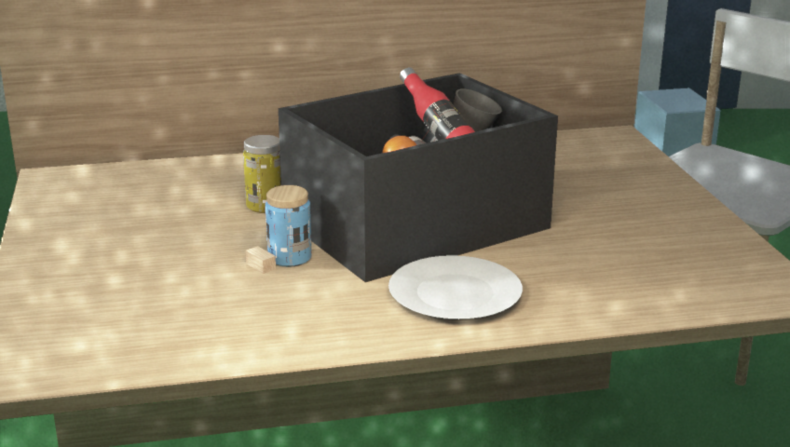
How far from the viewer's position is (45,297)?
5.981ft

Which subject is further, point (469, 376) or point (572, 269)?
point (469, 376)

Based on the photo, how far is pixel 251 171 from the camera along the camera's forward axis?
6.851 ft

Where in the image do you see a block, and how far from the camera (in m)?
(260, 260), 1.894 m

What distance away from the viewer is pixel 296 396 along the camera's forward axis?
2.71 metres

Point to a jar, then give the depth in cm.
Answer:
(261,169), 208.1 cm

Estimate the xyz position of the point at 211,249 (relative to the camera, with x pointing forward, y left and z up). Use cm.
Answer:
(198.6, 32.5, -4.6)

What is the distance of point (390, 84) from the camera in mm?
2428

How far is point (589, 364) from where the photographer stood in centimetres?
285.1

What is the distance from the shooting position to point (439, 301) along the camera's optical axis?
71.06 inches

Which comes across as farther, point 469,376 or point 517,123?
point 469,376

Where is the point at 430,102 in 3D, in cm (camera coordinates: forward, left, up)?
(198.3, -6.4, 21.4)

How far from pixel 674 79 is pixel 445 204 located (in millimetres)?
3138

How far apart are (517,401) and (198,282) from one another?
121.2 cm

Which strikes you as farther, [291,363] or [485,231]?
[485,231]

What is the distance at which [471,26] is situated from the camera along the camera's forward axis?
241.1cm

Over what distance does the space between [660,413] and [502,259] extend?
105.2cm

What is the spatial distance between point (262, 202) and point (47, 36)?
57.3 cm

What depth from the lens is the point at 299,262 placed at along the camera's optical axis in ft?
6.29
